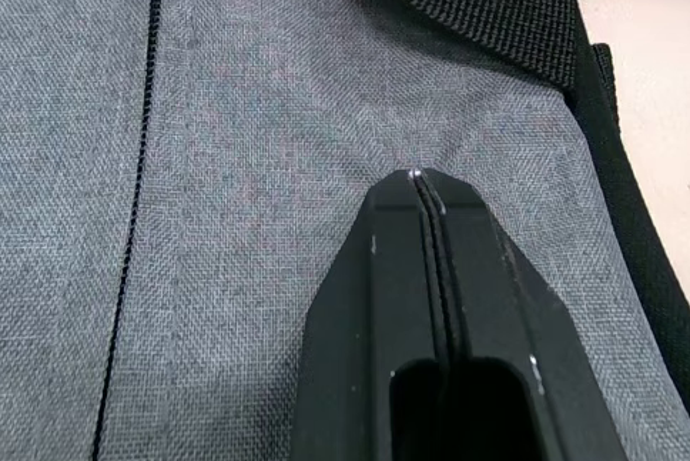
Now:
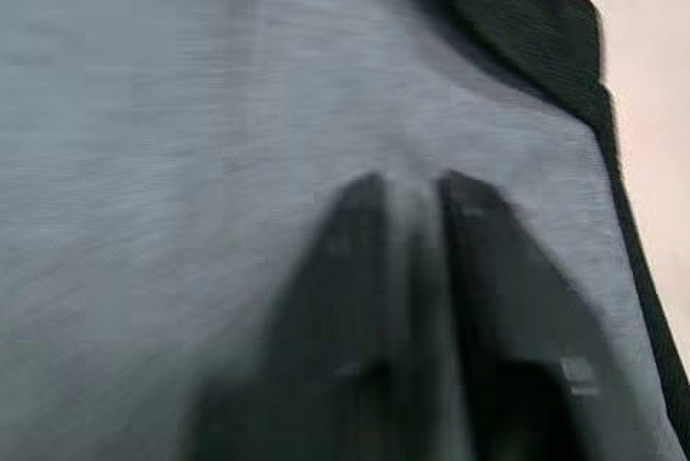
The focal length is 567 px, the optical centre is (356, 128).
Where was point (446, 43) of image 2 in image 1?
[367, 18]
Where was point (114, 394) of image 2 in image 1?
out of view
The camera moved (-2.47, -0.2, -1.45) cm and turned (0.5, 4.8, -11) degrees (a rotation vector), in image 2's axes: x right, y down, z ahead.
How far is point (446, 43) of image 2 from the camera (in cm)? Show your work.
In image 1: (367, 18)
Lens distortion: small
Without the rotation = (367, 18) rotated by (-0.5, -4.8, 11) degrees = (340, 23)
Shift in x = 340 − 446 = -106 px
Pixels from centre = 340 − 356 = -16 px
Depth = (focal length × move right − pixels from centre × move ahead) ÷ shift = (567 × (-2.47) − (-16) × (-1.45)) ÷ (-106) = (-1400.49 − 23.2) ÷ (-106) = -1423.69 ÷ (-106) = 13.4 cm
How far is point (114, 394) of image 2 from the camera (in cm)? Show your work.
In image 1: out of view, so can't triangulate
Estimated depth ≈ 7.6 cm
